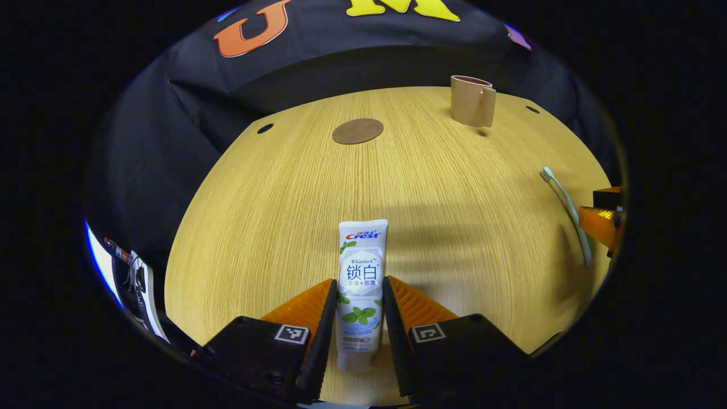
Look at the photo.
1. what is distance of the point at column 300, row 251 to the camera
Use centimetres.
17.1 cm
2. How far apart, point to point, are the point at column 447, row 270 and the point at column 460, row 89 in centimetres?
28.9 cm
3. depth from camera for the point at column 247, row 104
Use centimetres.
50.4 cm
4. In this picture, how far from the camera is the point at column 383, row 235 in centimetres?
15.8 cm
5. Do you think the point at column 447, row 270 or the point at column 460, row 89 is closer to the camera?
The point at column 447, row 270
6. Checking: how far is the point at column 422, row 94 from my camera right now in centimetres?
35.7 cm
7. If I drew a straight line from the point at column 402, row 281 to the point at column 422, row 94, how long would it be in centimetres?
47.0 cm
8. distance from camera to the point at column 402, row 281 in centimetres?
13.8 cm
